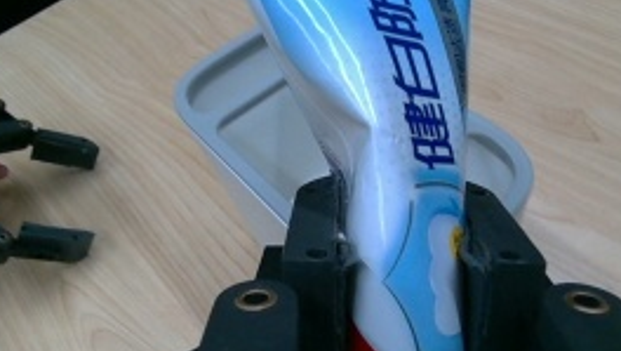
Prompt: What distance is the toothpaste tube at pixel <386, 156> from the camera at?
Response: 84 millimetres

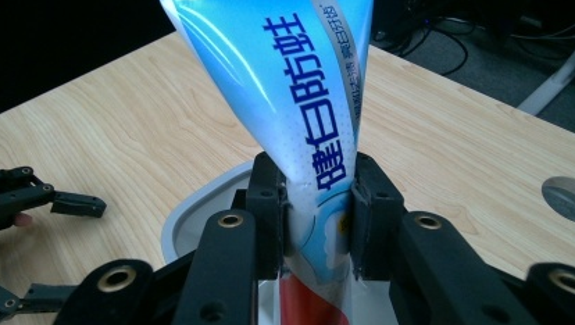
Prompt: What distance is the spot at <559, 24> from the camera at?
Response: 1444 millimetres

